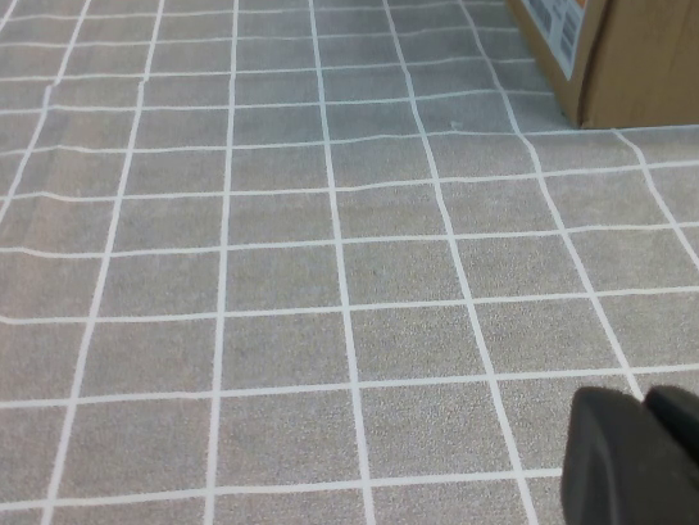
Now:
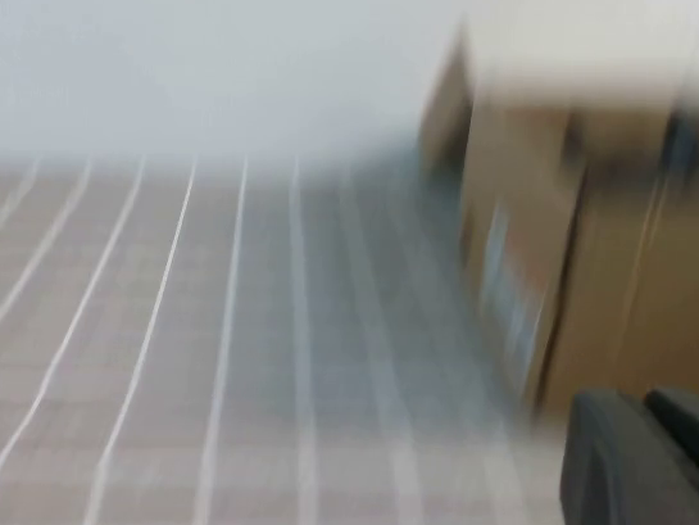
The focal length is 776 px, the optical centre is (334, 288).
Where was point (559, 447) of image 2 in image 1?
[598, 163]
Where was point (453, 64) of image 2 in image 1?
out of view
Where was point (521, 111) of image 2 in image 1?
out of view
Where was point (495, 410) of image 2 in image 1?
[529, 129]
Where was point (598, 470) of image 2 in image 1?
on the gripper
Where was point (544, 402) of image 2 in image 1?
[583, 115]
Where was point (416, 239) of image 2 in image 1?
out of view
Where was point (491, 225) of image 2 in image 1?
out of view
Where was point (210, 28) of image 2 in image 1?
out of view
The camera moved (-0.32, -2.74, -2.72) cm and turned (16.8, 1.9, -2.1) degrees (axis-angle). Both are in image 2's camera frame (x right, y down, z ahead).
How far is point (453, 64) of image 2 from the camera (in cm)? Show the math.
Match in image 1: out of view, so can't triangulate
Depth ≈ 61.0 cm
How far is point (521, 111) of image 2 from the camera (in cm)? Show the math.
Match in image 1: out of view, so can't triangulate
Depth ≈ 55.7 cm
